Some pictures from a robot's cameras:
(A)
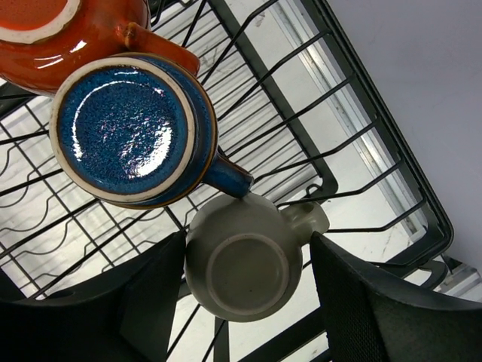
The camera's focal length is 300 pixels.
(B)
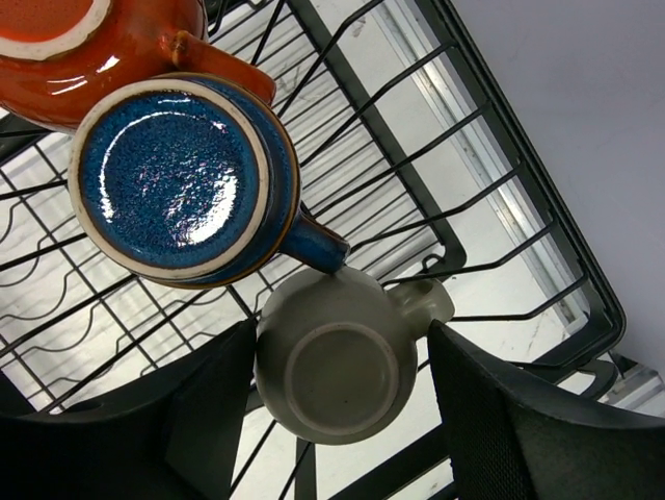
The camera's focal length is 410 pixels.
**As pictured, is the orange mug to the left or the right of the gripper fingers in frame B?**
left

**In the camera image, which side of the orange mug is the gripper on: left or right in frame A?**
right

